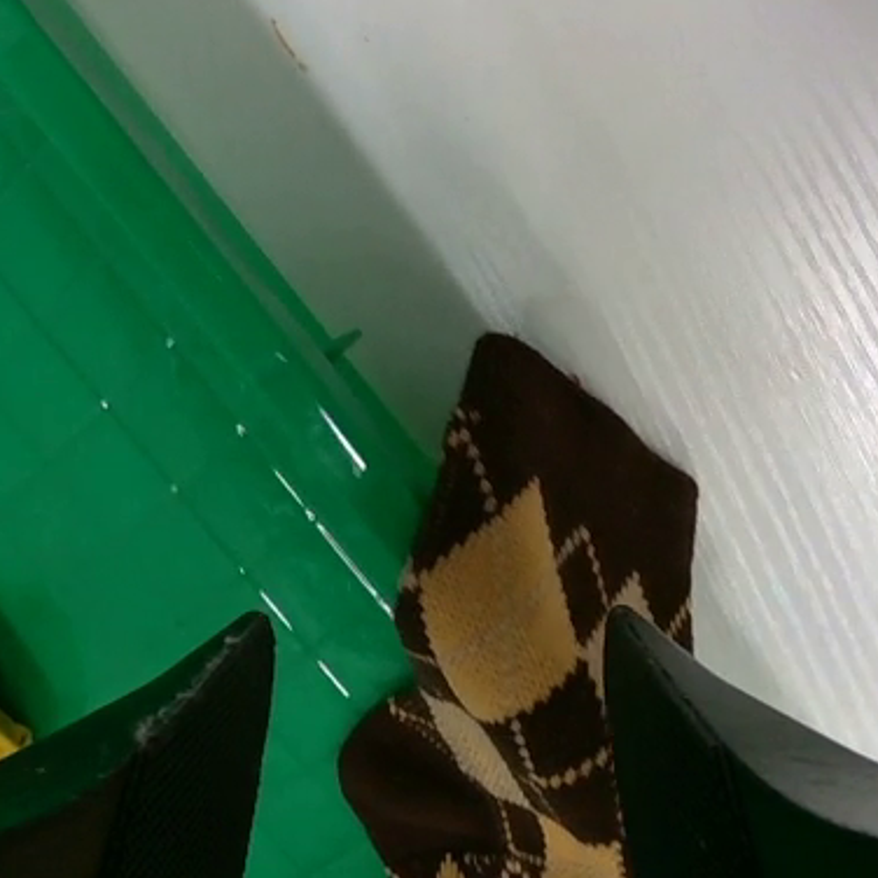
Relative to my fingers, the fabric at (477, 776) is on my right.
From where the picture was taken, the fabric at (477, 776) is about 224 mm away.
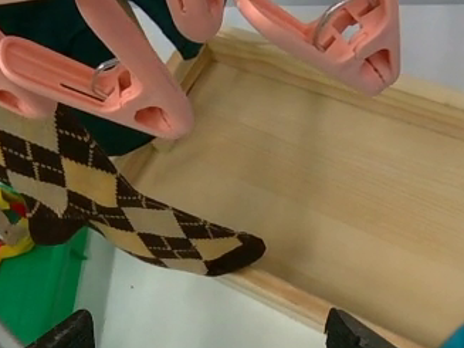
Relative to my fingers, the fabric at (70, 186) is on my left.
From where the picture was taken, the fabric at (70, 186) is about 333 mm away.
